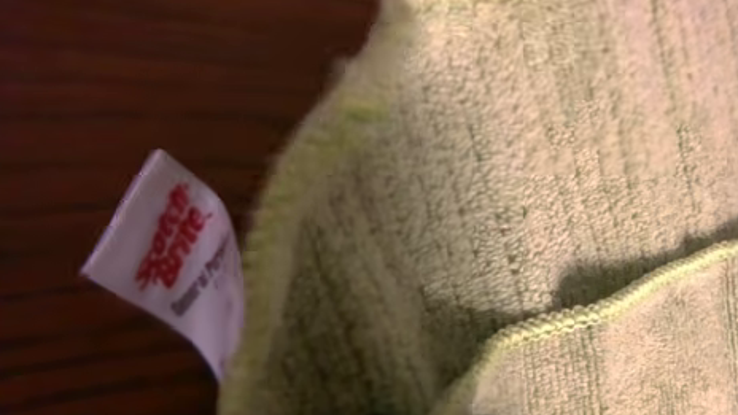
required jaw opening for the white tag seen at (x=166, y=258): 2.5 cm.
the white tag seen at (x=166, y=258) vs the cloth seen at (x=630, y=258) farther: The cloth.
